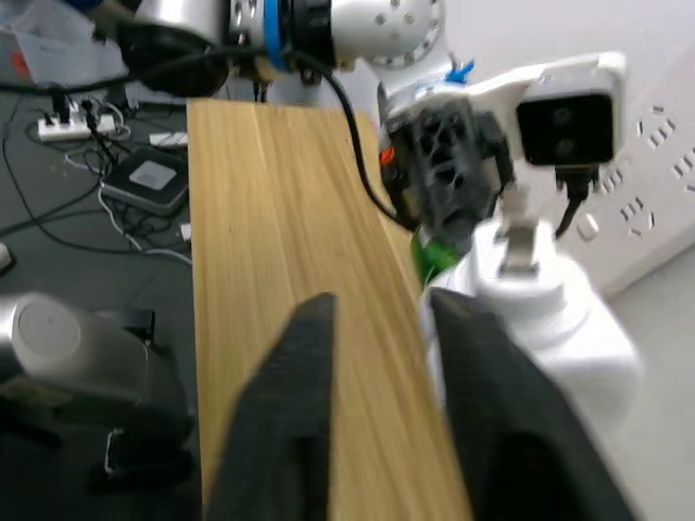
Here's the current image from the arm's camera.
Depth reading at pixel (225, 41) (cm)? Answer in a sentence.
It's about 27 centimetres away.
Out of pixel (586, 163) and pixel (365, 360), which is closer in? Answer in a sentence.
Pixel (586, 163) is closer.
Checking: how far is pixel (617, 98) from my camera right now (cm)? Tell me briefly.
Estimated at 19 centimetres.
depth from camera for pixel (204, 115)
(Unit: cm) Answer in a sentence.
It's roughly 62 centimetres from the lens.
Is pixel (228, 143) less than 30 centimetres out from the lens?
no
What's the camera's distance to pixel (187, 32) (cm)? Tell me briefly.
Looks like 26 centimetres.
How far apart, point to point, are pixel (617, 98) and pixel (204, 115) (cm)? Tell me briefly.
About 56 centimetres apart.
What's the spatial distance between pixel (228, 143) and pixel (365, 360) (cm)? Tell me briefly.
Close to 36 centimetres.
